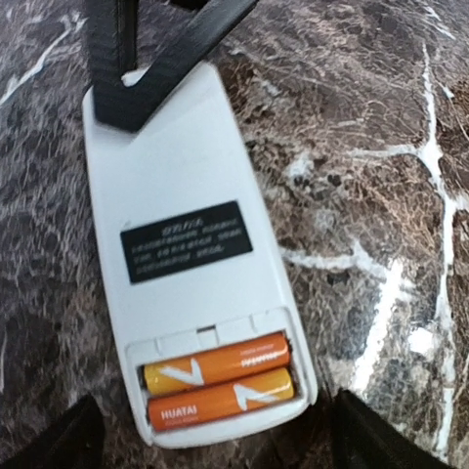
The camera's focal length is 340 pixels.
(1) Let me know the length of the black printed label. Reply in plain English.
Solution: Around 1.4 inches, longest side.
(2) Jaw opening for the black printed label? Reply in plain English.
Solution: 0.6 inches, roughly.
